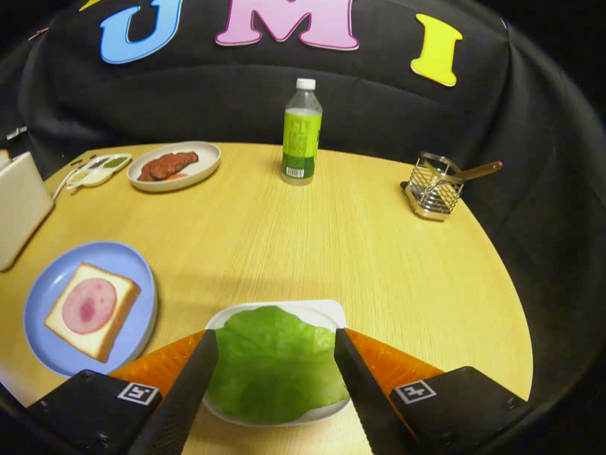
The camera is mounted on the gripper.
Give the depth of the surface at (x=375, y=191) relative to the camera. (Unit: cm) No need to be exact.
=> Close to 45 cm.
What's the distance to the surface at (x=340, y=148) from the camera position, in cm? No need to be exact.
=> 67 cm or so.
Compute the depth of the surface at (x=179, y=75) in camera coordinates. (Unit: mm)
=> Around 466 mm.
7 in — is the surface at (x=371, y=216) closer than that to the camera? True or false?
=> False.
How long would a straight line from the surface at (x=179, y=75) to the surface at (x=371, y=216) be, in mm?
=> That's roughly 631 mm.
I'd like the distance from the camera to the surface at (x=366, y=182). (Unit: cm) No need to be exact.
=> I'd say 48 cm.
